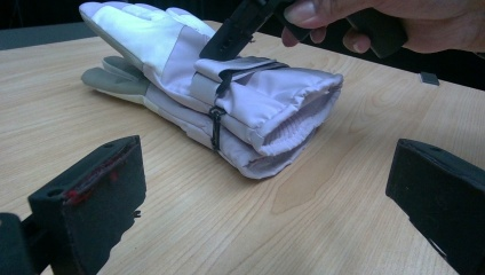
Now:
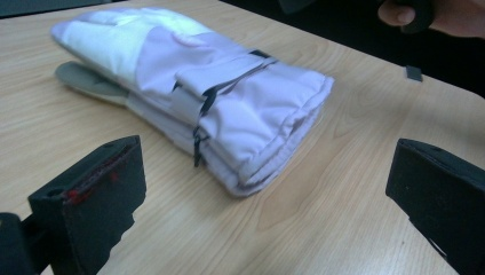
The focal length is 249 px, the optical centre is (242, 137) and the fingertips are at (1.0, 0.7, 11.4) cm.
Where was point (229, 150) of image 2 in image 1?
[242, 118]
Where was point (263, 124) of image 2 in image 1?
[276, 100]
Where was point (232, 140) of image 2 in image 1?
[245, 108]
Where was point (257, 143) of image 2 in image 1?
[270, 110]
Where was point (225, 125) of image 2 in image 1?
[239, 99]
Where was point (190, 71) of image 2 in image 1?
[208, 61]
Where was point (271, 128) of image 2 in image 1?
[283, 102]
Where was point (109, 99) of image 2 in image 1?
[128, 98]
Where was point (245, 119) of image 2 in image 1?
[258, 96]
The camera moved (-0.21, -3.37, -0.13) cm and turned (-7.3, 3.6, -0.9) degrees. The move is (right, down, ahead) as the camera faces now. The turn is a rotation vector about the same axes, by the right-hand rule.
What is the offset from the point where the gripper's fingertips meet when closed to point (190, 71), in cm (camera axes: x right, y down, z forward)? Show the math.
Same point in image 1: (208, 61)
Lens distortion: small
Corrected for the turn = (208, 61) rotated by (7.3, -3.6, 0.9) degrees = (191, 23)
Shift in y = 23 - 71 = -48 px
Pixels from centre = 23 - 137 = -114 px
Depth = (focal length * move down - pixels from centre * move ahead) / shift = (249 * (-3.37) - (-114) * (-0.13)) / (-48) = (-839.13 - 14.82) / (-48) = -853.95 / (-48) = 17.8 cm
Right of the camera = (x - centre x) * depth / focal length = (190 - 242) * 17.8 / 249 = -3.7 cm
Down from the camera = (y - centre y) * depth / focal length = (71 - 137) * 17.8 / 249 = -4.7 cm
Offset = (right, down, depth) - fingertips = (-3.7, -4.7, 17.8) - (1.0, 0.7, 11.4) = (-4.7, -5.4, 6.4) cm
Would the fingertips close on that exact spot? no
